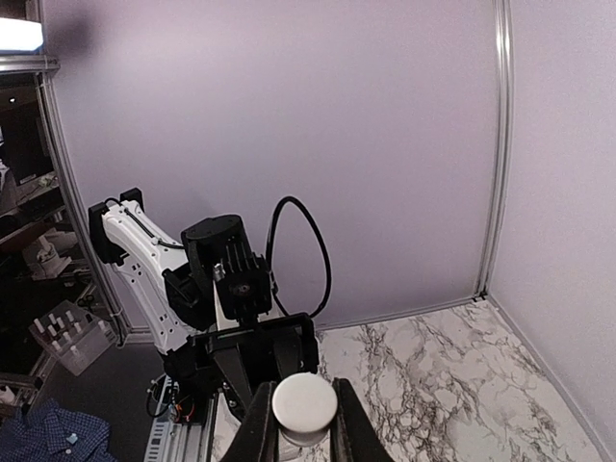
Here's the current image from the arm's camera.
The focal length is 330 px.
In this photo, of the point at (296, 419) and the point at (146, 317), the one closer to the camera is the point at (296, 419).
In this photo, of the point at (425, 189) and the point at (146, 22), the one closer to the camera is the point at (146, 22).
The point at (308, 184) sits 28 in from the camera.
The point at (503, 305) sits 30 in from the camera.
Going straight from the point at (146, 317) to the point at (381, 271) covers 22 in.
The range from the camera to the point at (381, 271) is 32 in.
